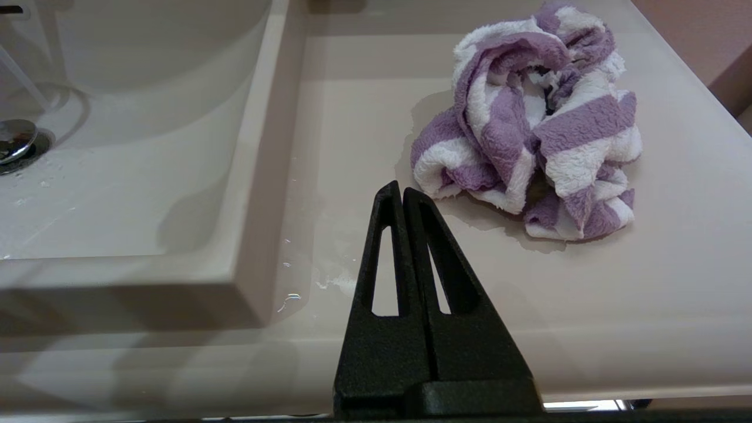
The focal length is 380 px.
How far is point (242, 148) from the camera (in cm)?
22.8
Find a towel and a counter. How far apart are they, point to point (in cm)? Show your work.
Towel: at (528, 129), depth: about 23.5 cm
Counter: at (646, 282), depth: about 22.3 cm
Offset in the image plane: about 11.4 cm
Depth offset = 23.5 - 22.3 = 1.2 cm
Straight-line distance = sqrt(offset in the image plane^2 + depth offset^2) = sqrt(11.4^2 + 1.2^2) = 11.5 cm
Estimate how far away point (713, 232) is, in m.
0.240
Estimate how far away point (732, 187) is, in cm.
26.0
